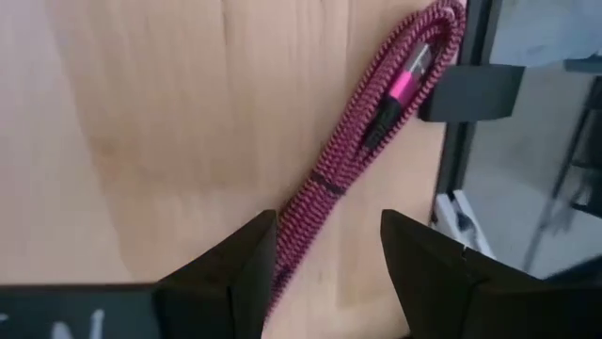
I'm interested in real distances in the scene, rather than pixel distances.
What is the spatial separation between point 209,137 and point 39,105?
50 mm

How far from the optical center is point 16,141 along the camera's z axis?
0.091 meters

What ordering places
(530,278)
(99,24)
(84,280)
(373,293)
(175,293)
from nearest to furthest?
(175,293) < (530,278) < (99,24) < (84,280) < (373,293)

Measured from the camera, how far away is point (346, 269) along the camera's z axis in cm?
16.7

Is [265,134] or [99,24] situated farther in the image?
[265,134]

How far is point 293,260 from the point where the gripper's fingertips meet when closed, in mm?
34

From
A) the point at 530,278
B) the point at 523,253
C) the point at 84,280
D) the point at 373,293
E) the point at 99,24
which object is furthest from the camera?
the point at 523,253

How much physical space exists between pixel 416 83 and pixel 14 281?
164 mm

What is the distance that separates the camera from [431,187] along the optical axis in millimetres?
169

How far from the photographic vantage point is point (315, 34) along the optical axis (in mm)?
114

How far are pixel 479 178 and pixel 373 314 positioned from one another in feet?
0.345

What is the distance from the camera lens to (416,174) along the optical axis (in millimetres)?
161

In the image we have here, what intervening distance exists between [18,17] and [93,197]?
56mm

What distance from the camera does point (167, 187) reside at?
113 millimetres

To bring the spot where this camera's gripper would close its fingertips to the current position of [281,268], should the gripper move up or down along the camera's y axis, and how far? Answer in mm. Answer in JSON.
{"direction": "down", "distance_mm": 23}

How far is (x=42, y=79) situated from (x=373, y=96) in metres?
0.108

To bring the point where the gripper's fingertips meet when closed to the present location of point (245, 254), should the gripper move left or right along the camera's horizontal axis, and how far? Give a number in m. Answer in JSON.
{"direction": "left", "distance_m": 0.024}

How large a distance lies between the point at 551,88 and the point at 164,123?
210mm

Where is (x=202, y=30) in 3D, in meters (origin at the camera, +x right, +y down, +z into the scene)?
(-0.033, -0.047, 0.099)

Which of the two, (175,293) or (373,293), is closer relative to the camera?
(175,293)

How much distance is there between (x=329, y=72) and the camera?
0.122m

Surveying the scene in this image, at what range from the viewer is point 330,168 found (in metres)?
0.125

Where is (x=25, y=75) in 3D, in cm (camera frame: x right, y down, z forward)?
(-8.0, -2.8, 8.6)

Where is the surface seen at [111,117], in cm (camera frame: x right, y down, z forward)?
(-6.2, -1.8, 9.8)

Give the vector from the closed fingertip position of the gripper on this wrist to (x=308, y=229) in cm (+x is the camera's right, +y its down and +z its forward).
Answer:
(-0.8, 0.5, 2.0)

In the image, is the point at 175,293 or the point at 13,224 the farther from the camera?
the point at 13,224

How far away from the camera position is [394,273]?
0.095 m
